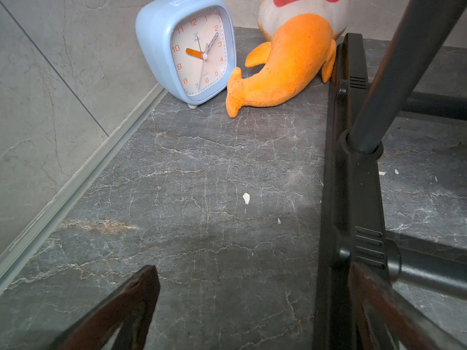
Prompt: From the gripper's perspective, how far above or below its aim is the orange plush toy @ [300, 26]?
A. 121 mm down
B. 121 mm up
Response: B

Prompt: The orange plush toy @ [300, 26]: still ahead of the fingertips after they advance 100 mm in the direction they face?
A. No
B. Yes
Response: B

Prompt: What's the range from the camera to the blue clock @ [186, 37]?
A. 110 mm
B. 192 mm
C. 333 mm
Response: B

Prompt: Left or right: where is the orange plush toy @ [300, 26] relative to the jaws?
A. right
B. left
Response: A

